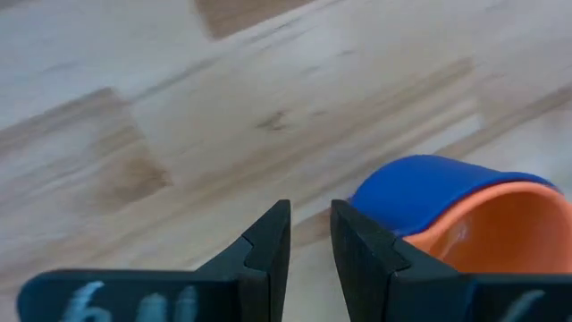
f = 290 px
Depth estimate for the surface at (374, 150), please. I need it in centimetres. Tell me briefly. 14.1 cm, roughly.
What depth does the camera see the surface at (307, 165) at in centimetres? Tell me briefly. Roughly 13.4 cm.
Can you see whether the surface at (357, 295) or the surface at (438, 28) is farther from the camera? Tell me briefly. That would be the surface at (438, 28).
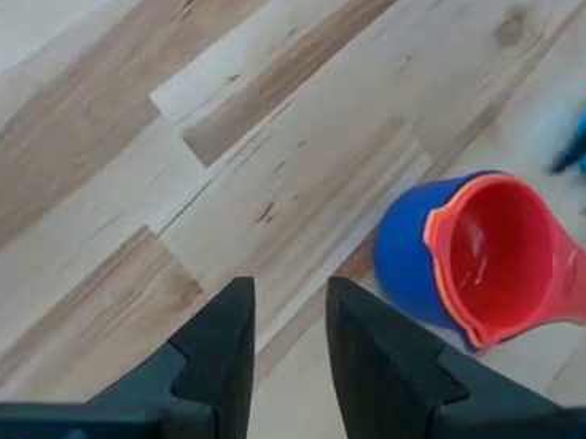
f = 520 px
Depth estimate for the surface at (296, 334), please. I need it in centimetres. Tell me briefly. 27.4 cm, roughly.
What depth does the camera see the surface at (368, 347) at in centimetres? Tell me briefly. Roughly 8.0 cm.
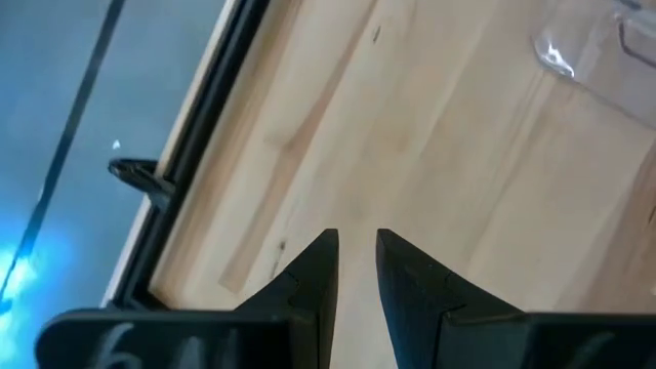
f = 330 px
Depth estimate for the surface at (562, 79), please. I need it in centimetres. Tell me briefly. 23.9 cm, roughly.
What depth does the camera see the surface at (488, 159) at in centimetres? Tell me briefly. Roughly 25.2 cm.
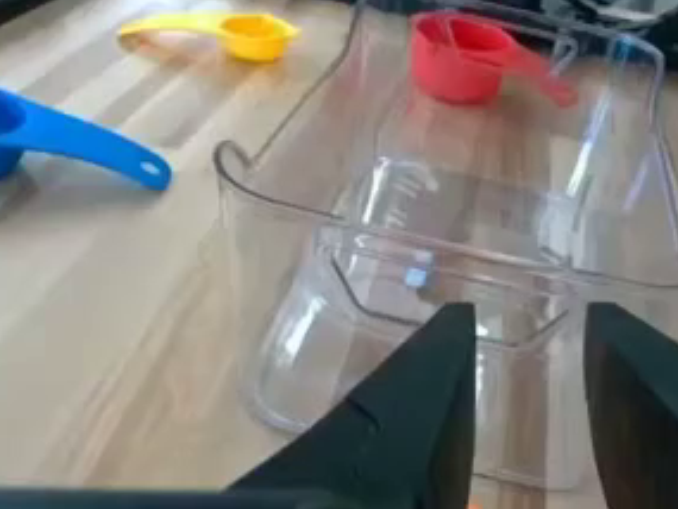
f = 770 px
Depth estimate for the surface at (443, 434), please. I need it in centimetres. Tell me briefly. 6.8 cm, roughly.
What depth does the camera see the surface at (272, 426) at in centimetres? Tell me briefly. Roughly 30.8 cm.
